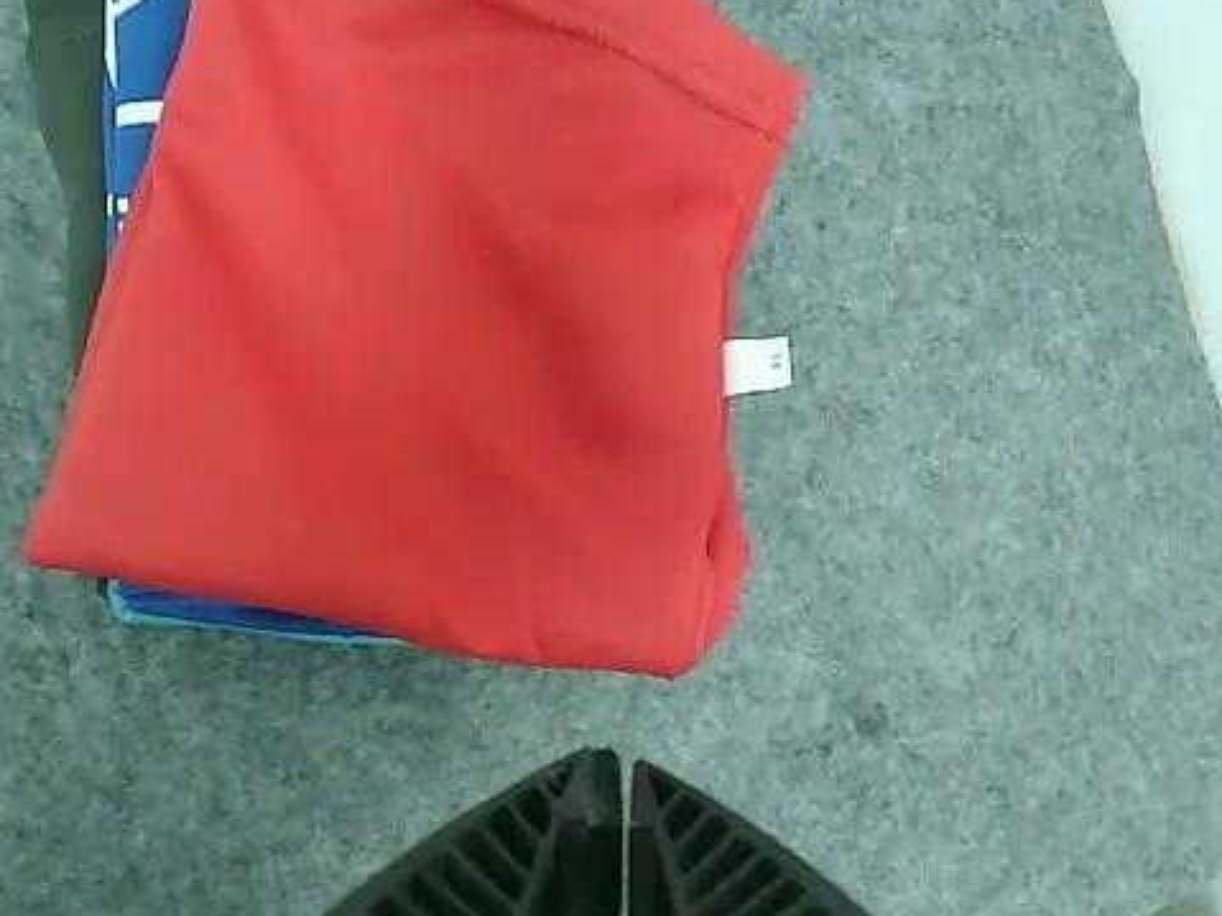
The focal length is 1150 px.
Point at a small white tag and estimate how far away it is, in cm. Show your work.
Pixel: (758, 371)
Opposite edges: (724, 369), (793, 365)
Span in the image = sqrt((793 - 724)^2 + (369 - 365)^2) = 69 px
Real span ≈ 1.6 cm
Depth = focal length * real span / span in the image = 1150 * 1.6 / 69 = 26.7 cm
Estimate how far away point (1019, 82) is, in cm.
43.4
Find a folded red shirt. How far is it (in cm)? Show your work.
Pixel: (419, 317)
Opposite edges: (108, 266), (726, 339)
Span in the image = sqrt((726 - 108)^2 + (339 - 266)^2) = 622 px
Real span ≈ 13.5 cm
Depth = focal length * real span / span in the image = 1150 * 13.5 / 622 = 25.0 cm
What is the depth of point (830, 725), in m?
0.37
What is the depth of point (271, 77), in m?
0.25
